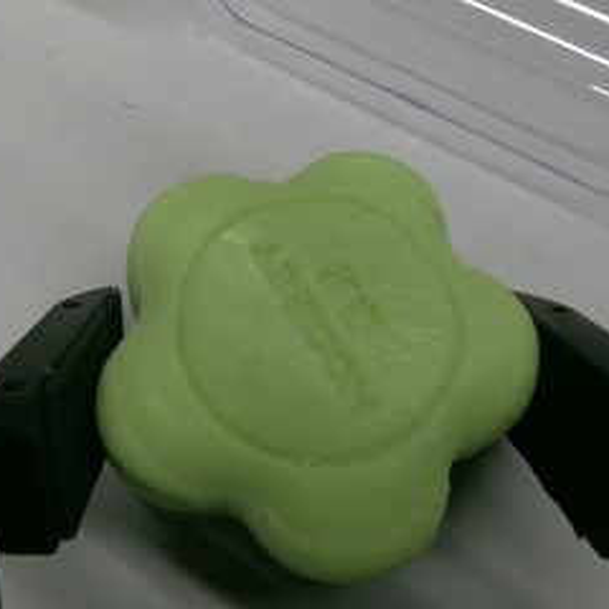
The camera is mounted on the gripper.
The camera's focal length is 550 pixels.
What's the depth to the soap?
A) 0.063m
B) 0.116m
C) 0.034m
Answer: A) 0.063m
What's the actual width across the soap?
A) 0.036m
B) 0.025m
C) 0.073m
D) 0.051m
Answer: D) 0.051m
